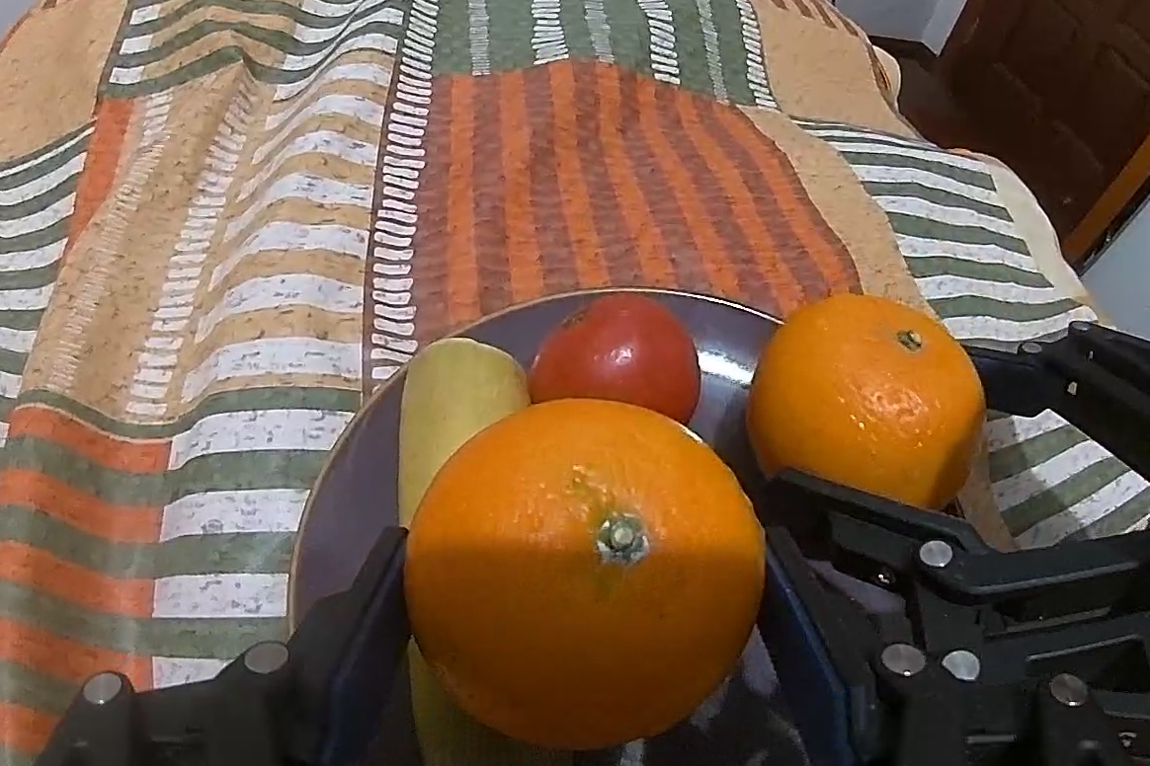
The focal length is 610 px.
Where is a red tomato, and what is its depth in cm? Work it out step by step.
Location: (627, 348)
Endpoints: (543, 342), (697, 364)
Size in pixels = sqrt((697 - 543)^2 + (364 - 342)^2) = 156 px
Physical size ≈ 4.2 cm
Depth = focal length * physical size / size in pixels = 610 * 4.2 / 156 = 16.4 cm
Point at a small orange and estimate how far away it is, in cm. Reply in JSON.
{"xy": [584, 554], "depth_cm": 8.5}
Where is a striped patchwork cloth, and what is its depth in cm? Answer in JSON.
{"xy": [342, 113], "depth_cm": 22.2}
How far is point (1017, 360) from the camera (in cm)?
14.5
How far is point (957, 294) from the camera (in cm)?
23.5
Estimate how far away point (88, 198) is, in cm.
20.4
